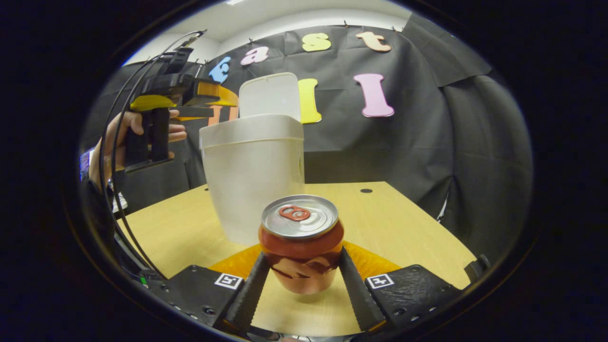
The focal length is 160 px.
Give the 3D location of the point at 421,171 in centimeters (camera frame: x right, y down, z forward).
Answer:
(60.5, -2.9, 63.4)

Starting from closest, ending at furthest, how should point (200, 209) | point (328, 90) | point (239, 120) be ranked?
point (239, 120), point (200, 209), point (328, 90)

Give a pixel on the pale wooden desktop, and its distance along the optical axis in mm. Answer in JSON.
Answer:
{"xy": [403, 223], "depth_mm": 347}

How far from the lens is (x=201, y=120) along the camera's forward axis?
849mm

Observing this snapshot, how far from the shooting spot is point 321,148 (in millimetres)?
735

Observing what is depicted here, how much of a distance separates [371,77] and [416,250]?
2.788ft

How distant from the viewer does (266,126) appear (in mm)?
231

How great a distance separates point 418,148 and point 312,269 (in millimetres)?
805

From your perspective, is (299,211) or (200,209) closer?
(299,211)

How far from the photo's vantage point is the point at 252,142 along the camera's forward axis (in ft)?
0.785

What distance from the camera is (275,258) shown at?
9.5 centimetres

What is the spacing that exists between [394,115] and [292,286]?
81.0 centimetres

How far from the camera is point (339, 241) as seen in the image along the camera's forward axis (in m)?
0.100

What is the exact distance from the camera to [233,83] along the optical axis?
2.544 ft

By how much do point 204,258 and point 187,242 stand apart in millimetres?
101

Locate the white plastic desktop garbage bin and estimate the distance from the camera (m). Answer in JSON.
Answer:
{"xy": [254, 175], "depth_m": 0.259}

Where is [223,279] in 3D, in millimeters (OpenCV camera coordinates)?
(-50, 70, 60)

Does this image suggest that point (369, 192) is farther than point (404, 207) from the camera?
Yes

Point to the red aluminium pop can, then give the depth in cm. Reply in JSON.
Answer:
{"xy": [300, 244], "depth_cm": 9.1}

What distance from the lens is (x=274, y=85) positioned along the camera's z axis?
14.48 inches
